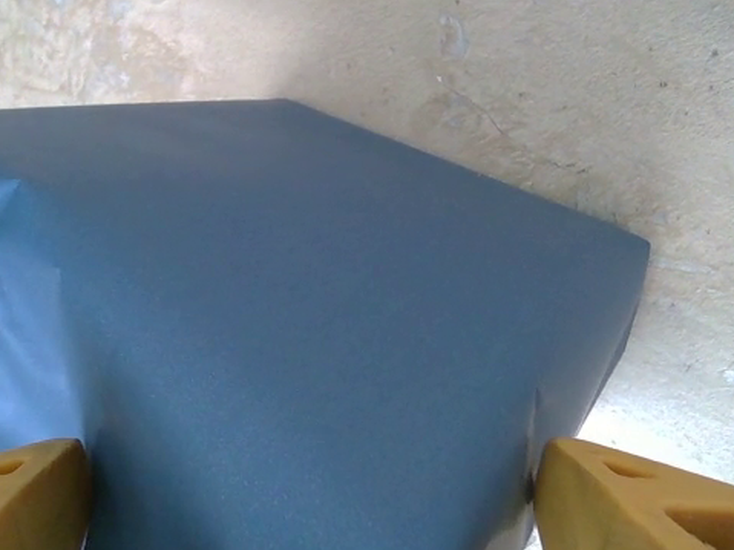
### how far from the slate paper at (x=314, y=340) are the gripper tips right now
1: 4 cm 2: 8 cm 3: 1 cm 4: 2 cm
4

